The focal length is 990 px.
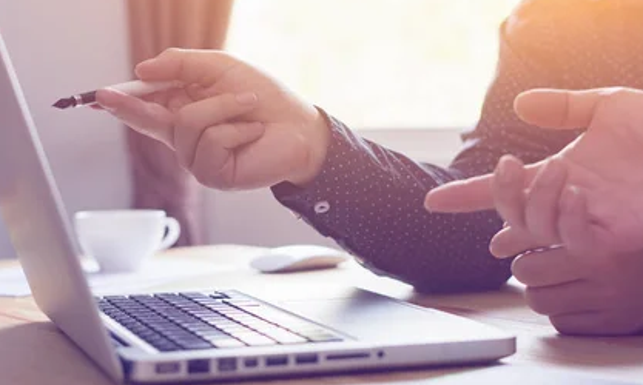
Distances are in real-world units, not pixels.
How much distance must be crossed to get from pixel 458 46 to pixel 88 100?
6.20 ft

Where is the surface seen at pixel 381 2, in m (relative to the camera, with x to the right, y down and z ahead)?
(0.16, -0.51, 2.66)

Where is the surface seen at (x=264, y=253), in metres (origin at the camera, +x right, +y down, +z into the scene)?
(-0.08, 0.09, 1.44)

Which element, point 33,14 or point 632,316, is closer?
point 632,316

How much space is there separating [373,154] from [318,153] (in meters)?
0.08

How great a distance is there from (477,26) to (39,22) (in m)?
1.13

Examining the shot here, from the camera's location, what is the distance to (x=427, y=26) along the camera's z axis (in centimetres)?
265

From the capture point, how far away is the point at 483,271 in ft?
3.64

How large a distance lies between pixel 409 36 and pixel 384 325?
6.62 feet

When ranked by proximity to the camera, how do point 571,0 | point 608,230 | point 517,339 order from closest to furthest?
point 608,230 < point 517,339 < point 571,0

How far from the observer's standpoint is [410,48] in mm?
2655

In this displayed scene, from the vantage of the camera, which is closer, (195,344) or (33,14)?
(195,344)

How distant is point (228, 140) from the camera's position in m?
0.92

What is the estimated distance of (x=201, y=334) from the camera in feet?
2.19

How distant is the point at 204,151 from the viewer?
93 cm

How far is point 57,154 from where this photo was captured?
2.54 m

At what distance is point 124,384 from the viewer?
0.61 m

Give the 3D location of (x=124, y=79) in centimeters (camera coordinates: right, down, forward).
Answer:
(-51, -29, 258)

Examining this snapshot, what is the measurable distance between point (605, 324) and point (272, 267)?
1.88 ft

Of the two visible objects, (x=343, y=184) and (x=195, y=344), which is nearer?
(x=195, y=344)

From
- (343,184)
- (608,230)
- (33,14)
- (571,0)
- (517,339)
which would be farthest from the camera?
(33,14)

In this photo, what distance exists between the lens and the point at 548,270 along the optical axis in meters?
0.80

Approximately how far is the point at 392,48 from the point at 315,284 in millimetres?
1700
